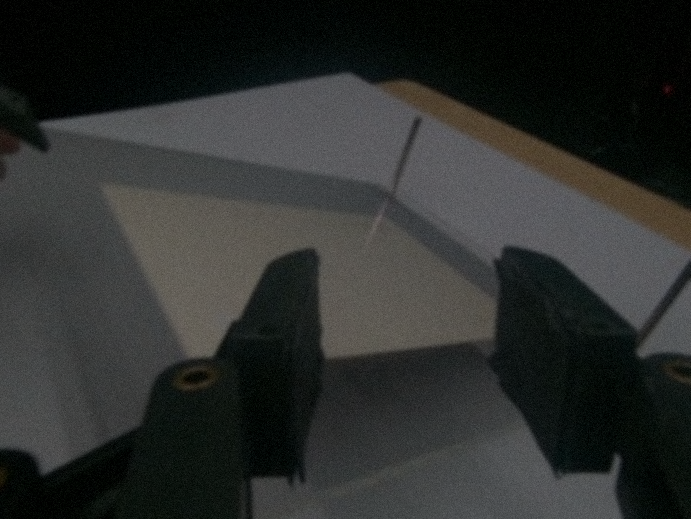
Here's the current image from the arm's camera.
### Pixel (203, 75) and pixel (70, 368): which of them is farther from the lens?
pixel (203, 75)

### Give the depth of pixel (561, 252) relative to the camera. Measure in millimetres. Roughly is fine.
about 362 mm

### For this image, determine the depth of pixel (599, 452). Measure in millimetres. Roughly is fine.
about 72 mm

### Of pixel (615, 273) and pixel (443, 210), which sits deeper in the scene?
pixel (443, 210)

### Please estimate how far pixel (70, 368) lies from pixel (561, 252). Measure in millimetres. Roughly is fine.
about 322 mm

